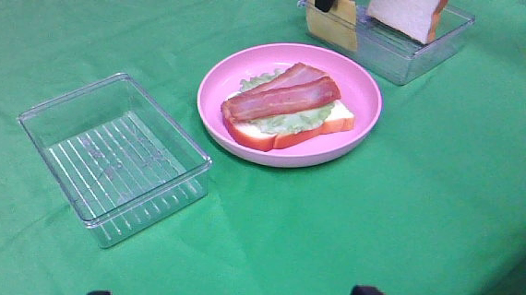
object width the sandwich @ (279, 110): 14 cm
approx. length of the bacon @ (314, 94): 14 cm
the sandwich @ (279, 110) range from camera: 51 cm
